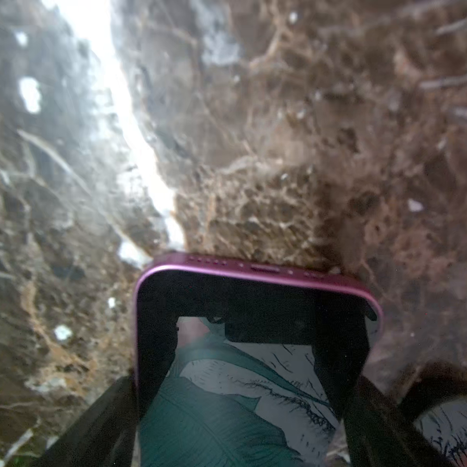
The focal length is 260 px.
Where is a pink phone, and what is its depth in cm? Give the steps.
Position in the image: (257, 337)
Endpoints: (137, 359), (365, 359)
Apparent size = 365 - 137 = 228 px
Actual size ≈ 7.1 cm
Distance = focal length × actual size / apparent size = 260 × 7.1 / 228 = 8.1 cm
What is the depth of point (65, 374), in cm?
9.6
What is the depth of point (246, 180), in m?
0.067
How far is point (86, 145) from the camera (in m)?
0.063
